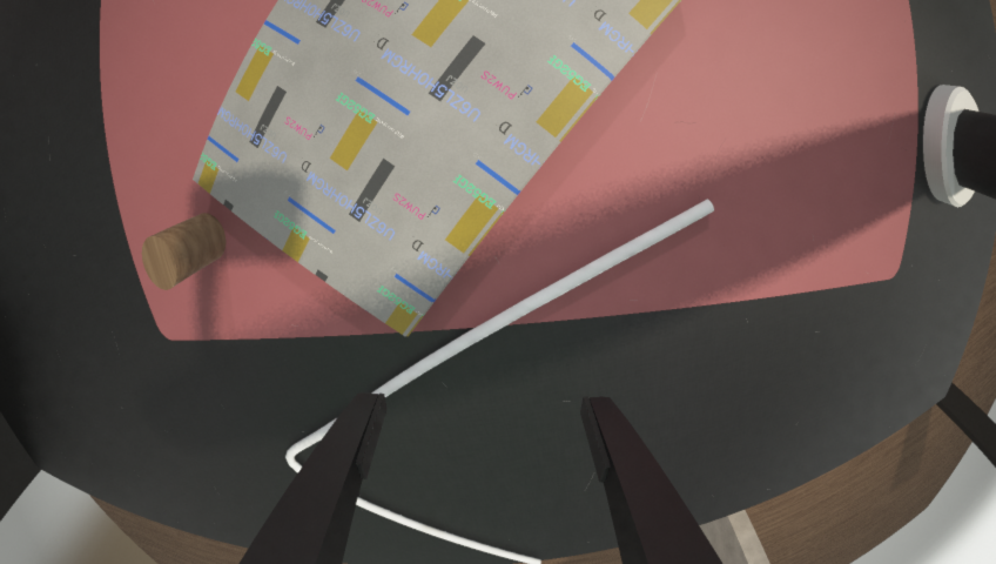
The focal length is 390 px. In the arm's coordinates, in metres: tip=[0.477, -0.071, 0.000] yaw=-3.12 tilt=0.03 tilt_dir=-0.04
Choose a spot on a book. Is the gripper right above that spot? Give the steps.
Book: pixel (406, 129)
Going straight down, the gripper lands at: (489, 316)
Offset right in the image ≈ -0.034 m
Offset up in the image ≈ 0.088 m
Image right, in the arm's axes = (cos(yaw), sin(yaw)) = (cos(-3.12), sin(-3.12)) = (-1.000, -0.022)
Image up, in the arm's axes = (-sin(yaw), cos(yaw)) = (0.022, -1.000)
Move = offset right × image right + offset up × image up = -0.034 × (-1.000, -0.022) + 0.088 × (0.022, -1.000) = (0.036, -0.087) m
Target = tip + move = (0.477, -0.071) + (0.036, -0.087) = (0.513, -0.158) m
Length of the move = √(0.036² + (-0.087)²) = 0.094 m
Lined up (within 0.02 m)? 0.094 ≥ 0.02, so no
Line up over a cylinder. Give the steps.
Cylinder: pixel (182, 249)
Going straight down, the gripper lands at: (489, 316)
Offset right in the image ≈ -0.144 m
Offset up in the image ≈ 0.045 m
Image right, in the arm's axes = (cos(yaw), sin(yaw)) = (cos(-3.12), sin(-3.12)) = (-1.000, -0.022)
Image up, in the arm's axes = (-sin(yaw), cos(yaw)) = (0.022, -1.000)
Move = offset right × image right + offset up × image up = -0.144 × (-1.000, -0.022) + 0.045 × (0.022, -1.000) = (0.145, -0.042) m
Target = tip + move = (0.477, -0.071) + (0.145, -0.042) = (0.622, -0.113) m
Length of the move = √(0.145² + (-0.042)²) = 0.151 m
Lined up to begin with (within 0.02 m)? 0.151 ≥ 0.02, so no
